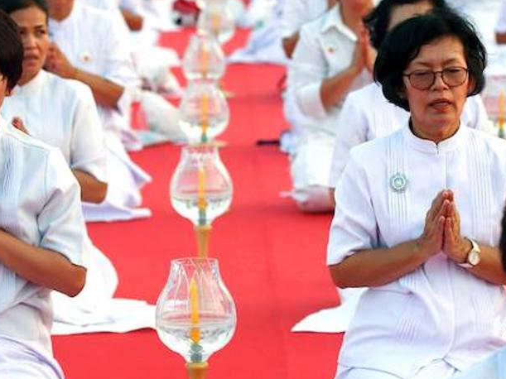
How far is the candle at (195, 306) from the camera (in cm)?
444.1
